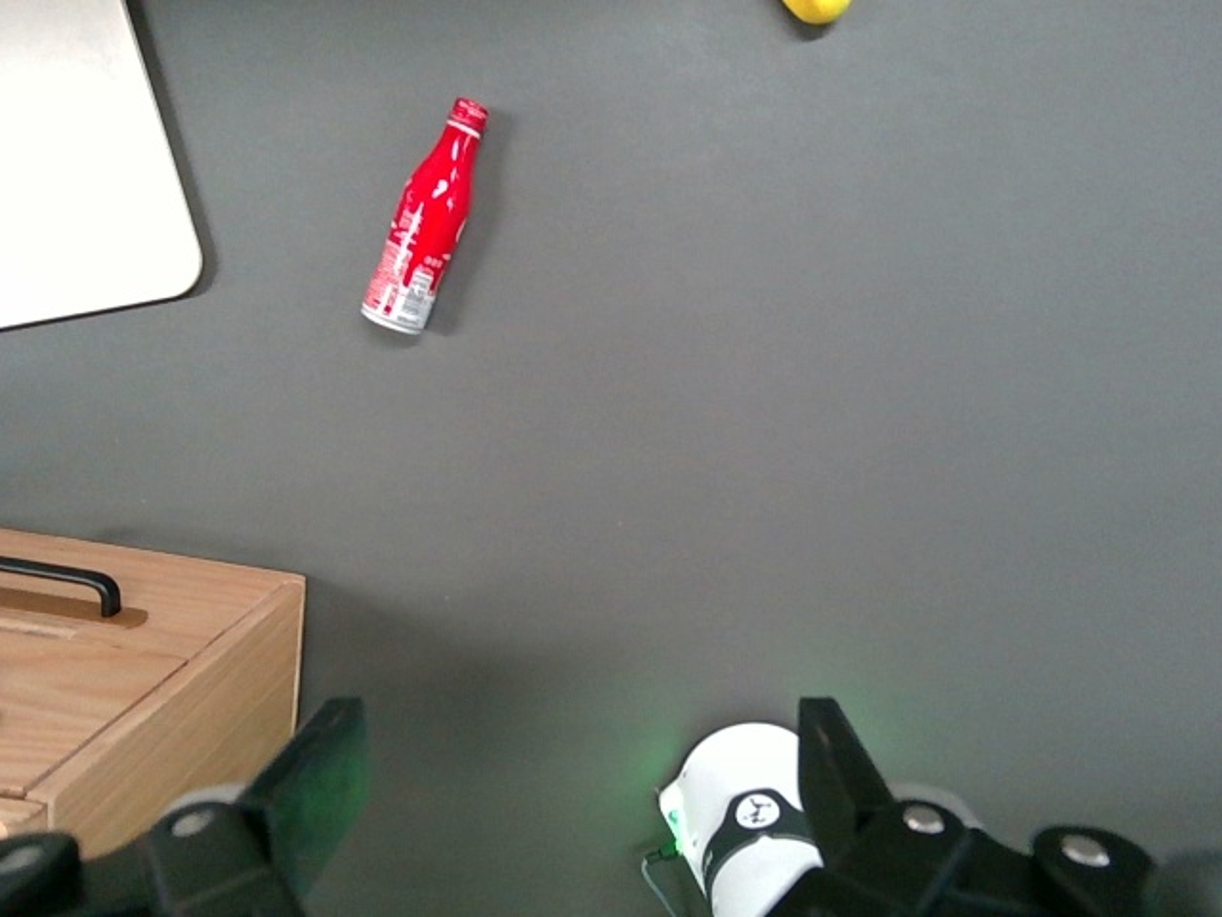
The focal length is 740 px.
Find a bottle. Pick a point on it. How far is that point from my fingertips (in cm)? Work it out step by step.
Where the fingertips would meet: at (573, 712), depth ≈ 15.5 cm
Bottle: at (430, 218), depth ≈ 58.5 cm
Forward = object depth − fingertip depth = 58.5 − 15.5 = 43.0 cm
Right of the fingertips ≈ -14.1 cm
Down from the fingertips ≈ -24.5 cm
Distance = √(forward² + right² + down²) = √(43.0² + (-14.1)² + (-24.5)²) = 51.5 cm
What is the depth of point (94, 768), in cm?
41.4
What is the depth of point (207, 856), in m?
0.089
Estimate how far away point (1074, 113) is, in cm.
60.8
